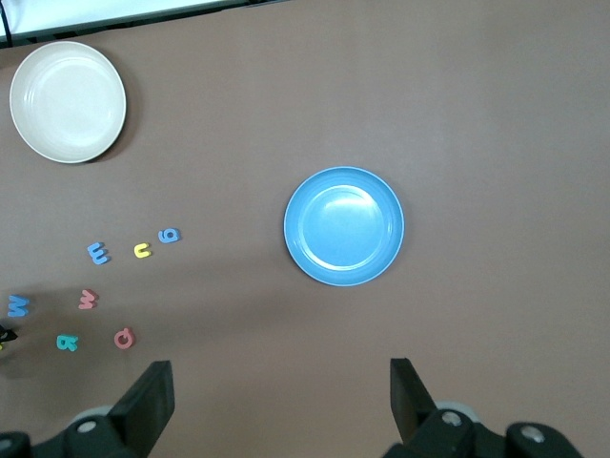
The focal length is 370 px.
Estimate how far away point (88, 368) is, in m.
0.666
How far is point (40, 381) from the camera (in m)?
0.671
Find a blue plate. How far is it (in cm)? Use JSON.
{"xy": [344, 219], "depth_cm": 62.4}
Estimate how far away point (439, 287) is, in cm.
63.1
